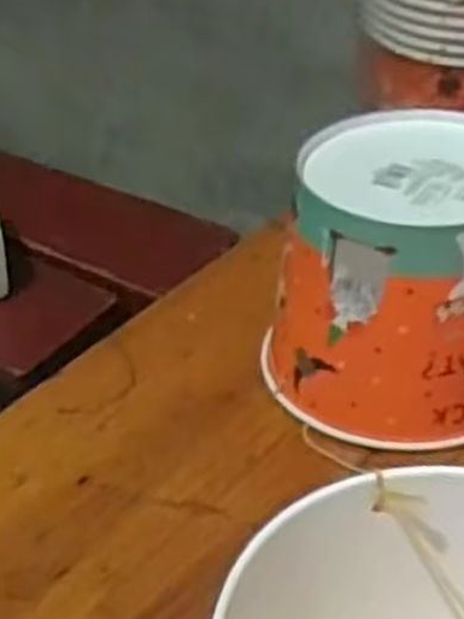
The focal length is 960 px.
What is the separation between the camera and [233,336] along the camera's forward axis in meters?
0.63

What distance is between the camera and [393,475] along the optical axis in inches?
13.82

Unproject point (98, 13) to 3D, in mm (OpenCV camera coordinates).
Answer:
(-183, -398, 1326)

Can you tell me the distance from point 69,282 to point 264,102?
357mm

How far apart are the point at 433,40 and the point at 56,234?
69.2 centimetres

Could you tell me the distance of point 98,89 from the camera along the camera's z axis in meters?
1.36

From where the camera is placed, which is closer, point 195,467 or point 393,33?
point 195,467

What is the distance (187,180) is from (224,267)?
2.188 ft

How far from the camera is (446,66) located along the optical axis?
2.138 feet

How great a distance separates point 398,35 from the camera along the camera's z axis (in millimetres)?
659

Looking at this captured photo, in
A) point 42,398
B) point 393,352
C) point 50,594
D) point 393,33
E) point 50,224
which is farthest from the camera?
point 50,224

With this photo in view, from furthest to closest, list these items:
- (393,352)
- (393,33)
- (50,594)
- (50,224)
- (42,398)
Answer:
(50,224) > (393,33) > (42,398) > (393,352) > (50,594)

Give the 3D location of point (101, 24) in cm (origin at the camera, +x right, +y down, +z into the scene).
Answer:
(-17.9, -38.5, 133.1)

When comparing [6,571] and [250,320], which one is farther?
[250,320]

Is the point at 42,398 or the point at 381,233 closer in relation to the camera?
the point at 381,233

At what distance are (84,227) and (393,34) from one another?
64.9cm

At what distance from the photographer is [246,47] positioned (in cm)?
123.4

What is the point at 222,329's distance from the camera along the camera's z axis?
63.3 cm

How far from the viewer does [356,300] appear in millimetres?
516

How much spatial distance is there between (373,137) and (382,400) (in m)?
0.15

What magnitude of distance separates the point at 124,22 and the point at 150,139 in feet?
0.51

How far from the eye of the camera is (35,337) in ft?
3.36

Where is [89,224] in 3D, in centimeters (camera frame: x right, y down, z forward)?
(-18.4, -10.9, 123.7)
